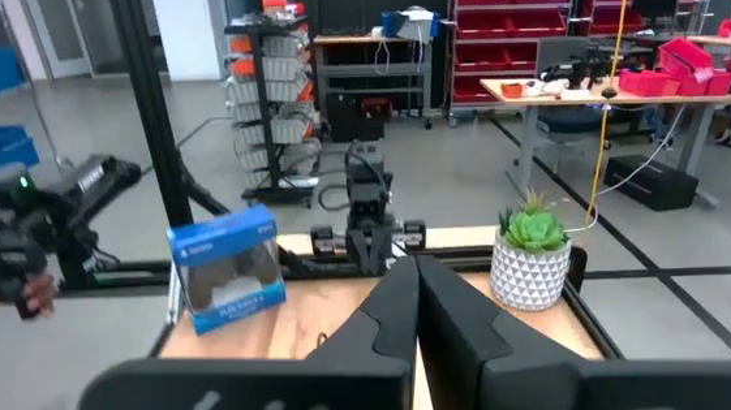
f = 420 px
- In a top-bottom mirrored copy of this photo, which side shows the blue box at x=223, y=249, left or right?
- left
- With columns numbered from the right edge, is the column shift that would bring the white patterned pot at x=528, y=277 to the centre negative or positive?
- positive
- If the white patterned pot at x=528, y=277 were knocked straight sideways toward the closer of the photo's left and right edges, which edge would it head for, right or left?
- right
